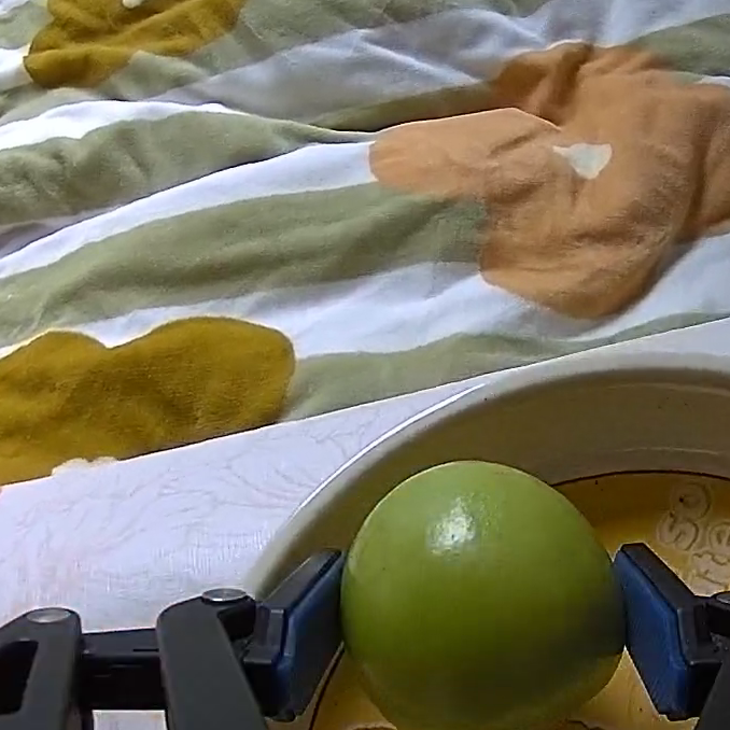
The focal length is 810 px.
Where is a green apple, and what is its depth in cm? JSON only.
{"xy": [482, 606], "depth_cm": 12.2}
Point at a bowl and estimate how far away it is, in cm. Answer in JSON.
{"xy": [712, 391], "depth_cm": 18.8}
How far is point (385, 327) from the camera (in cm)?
46.3
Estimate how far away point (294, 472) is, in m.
0.23
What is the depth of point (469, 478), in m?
0.14
